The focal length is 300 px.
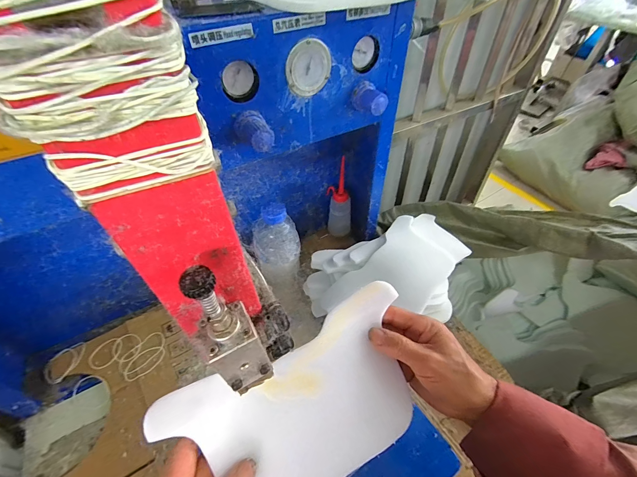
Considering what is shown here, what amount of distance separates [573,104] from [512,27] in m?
1.895

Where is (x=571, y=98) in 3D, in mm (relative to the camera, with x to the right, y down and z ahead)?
(1710, -946, 2039)

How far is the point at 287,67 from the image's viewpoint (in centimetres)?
33.1

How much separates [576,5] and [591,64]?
0.350 metres

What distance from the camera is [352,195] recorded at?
0.654 m

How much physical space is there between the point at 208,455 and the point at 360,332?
17.6cm

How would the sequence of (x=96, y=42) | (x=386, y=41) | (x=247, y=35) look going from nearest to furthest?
(x=96, y=42) → (x=247, y=35) → (x=386, y=41)

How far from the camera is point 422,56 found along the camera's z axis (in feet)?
1.954

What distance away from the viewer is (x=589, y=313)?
74.6 centimetres

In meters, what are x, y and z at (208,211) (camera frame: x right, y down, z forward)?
(-0.061, -0.015, 0.166)

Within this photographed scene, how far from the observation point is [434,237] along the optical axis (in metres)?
0.569

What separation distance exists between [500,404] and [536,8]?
0.801 meters

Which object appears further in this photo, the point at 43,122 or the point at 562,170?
the point at 562,170

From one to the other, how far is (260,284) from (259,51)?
236 mm

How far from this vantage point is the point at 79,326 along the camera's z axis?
53.4 cm

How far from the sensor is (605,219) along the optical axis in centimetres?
61.7

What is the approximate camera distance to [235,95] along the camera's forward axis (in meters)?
0.327

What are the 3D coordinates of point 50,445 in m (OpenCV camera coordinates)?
(-0.395, 0.306, 0.444)

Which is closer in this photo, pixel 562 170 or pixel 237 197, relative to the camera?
pixel 237 197

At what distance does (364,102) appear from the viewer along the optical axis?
406mm

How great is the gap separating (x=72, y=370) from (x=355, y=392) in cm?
49.9

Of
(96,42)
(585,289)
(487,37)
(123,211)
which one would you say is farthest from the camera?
(585,289)

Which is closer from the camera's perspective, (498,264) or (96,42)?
(96,42)
